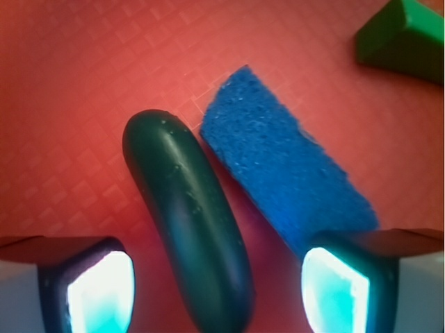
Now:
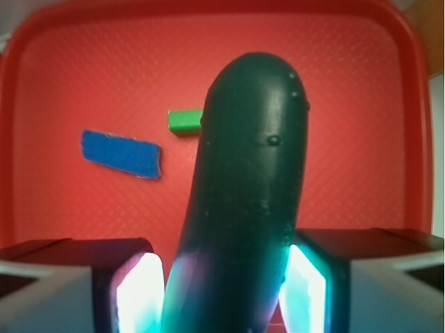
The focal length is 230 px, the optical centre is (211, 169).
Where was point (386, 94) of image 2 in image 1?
out of view
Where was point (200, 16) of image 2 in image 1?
out of view
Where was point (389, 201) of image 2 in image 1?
out of view
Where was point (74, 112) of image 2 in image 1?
out of view
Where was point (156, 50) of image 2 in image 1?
out of view
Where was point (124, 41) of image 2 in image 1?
out of view
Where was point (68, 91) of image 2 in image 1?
out of view
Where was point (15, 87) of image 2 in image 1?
out of view
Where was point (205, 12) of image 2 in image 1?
out of view
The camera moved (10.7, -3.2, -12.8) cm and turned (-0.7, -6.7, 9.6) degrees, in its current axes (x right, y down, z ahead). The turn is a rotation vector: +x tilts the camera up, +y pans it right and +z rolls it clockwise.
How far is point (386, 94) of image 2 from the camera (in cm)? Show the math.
Match in image 1: out of view, so can't triangulate
Depth ~ 20.5 cm
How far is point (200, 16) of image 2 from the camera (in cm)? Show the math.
Match in image 1: out of view, so can't triangulate
Depth ~ 21.5 cm
